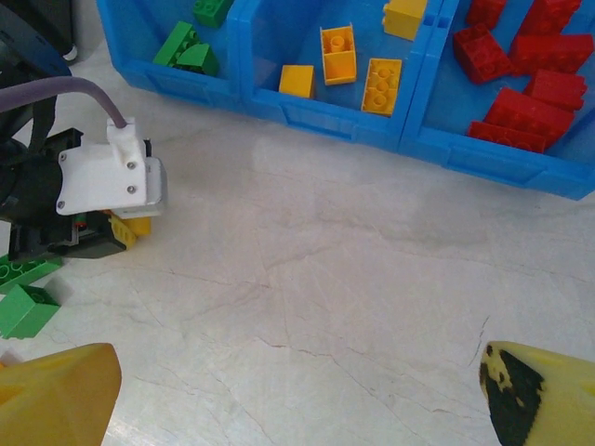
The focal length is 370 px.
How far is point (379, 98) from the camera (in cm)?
35.7
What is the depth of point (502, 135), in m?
0.331
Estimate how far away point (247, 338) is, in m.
0.327
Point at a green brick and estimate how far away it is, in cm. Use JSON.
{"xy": [28, 307], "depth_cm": 33.4}
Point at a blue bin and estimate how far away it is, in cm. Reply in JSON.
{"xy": [137, 25], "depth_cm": 38.2}
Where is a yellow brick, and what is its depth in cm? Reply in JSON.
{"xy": [298, 83], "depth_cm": 36.5}
